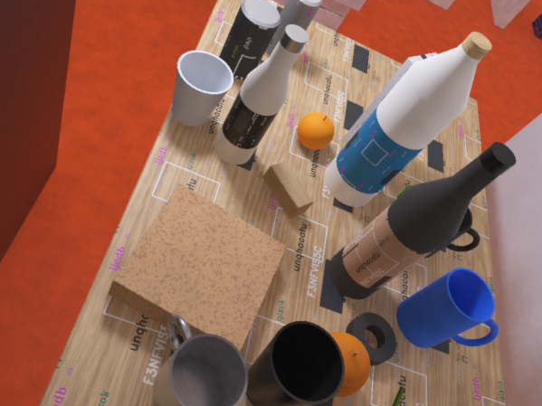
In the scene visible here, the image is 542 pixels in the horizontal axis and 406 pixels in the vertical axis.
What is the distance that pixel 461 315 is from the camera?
2.154 ft

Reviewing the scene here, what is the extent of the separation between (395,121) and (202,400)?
0.421 metres

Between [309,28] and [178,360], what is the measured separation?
71.7 cm

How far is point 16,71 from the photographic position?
0.951 meters

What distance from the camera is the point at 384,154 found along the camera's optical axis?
2.395 feet

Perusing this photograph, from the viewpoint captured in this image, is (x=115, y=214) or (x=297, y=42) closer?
(x=297, y=42)

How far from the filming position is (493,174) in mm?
534

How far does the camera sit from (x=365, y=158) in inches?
29.65

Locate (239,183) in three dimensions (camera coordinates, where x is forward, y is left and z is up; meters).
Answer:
(0.768, 0.047, 0.029)

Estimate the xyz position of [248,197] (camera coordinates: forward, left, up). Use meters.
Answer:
(0.760, 0.033, 0.008)

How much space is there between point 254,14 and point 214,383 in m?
0.532

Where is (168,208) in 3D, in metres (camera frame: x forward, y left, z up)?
(0.650, 0.128, -0.007)

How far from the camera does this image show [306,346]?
23.37 inches

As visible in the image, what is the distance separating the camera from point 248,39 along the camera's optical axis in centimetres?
81.0

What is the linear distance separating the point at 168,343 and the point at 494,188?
2.950ft

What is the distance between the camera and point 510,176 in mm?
1173

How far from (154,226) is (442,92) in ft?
1.272

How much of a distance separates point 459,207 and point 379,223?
105 millimetres

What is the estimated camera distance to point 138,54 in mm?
2022
